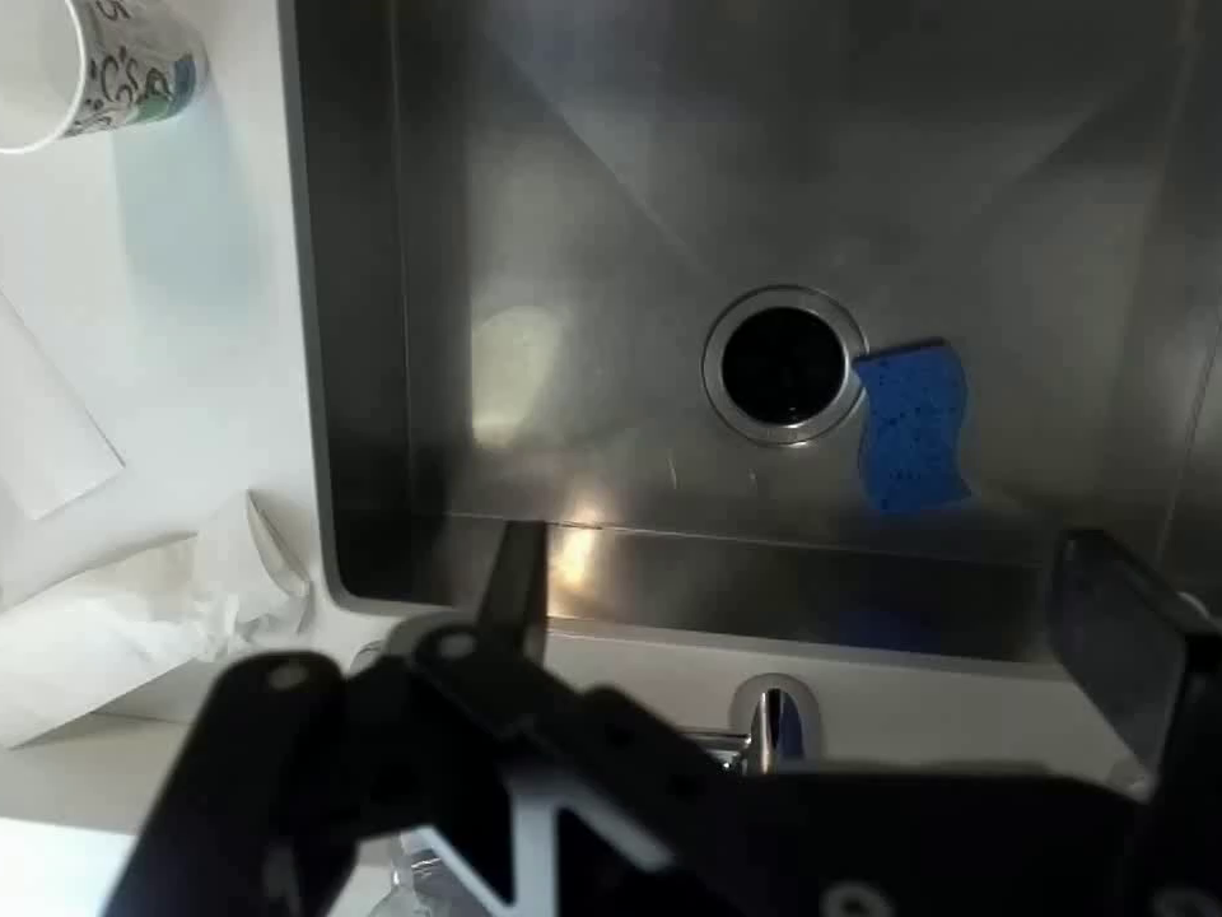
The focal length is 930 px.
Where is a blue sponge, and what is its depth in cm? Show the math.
Location: (912, 434)
Edges: (909, 344), (916, 515)
Apparent size = √((916 - 909)² + (515 - 344)²) = 171 px
Real size ≈ 12.9 cm
Depth = focal length · real size / apparent size = 930 · 12.9 / 171 = 70.2 cm
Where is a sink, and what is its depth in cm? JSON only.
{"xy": [615, 229], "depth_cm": 65.1}
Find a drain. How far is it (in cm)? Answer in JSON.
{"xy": [784, 364], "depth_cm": 66.9}
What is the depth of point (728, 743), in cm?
58.3
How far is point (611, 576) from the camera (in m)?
0.666
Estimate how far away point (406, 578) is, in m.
0.622
